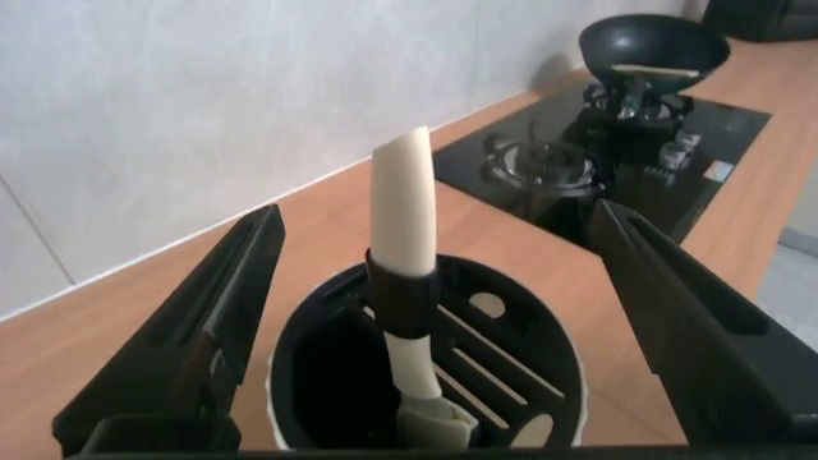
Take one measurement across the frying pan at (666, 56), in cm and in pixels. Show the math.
Actual size: about 24.1 cm
Edge pixels: (580, 44), (720, 64)
Size in pixels = sqrt((720 - 580)^2 + (64 - 44)^2) = 141 px
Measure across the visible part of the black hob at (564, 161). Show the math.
Actual size: about 42.2 cm
Edge pixels: (450, 145), (721, 184)
Size in pixels = sqrt((721 - 450)^2 + (184 - 145)^2) = 274 px
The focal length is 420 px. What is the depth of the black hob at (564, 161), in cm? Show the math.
Depth = focal length * actual size / size in pixels = 420 * 42.2 / 274 = 64.7 cm
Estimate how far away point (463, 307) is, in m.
0.215
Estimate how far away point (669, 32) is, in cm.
82.0
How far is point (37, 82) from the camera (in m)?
0.406
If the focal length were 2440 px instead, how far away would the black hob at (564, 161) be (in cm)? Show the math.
Depth = focal length * actual size / size in pixels = 2440 * 42.2 / 274 = 375.8 cm
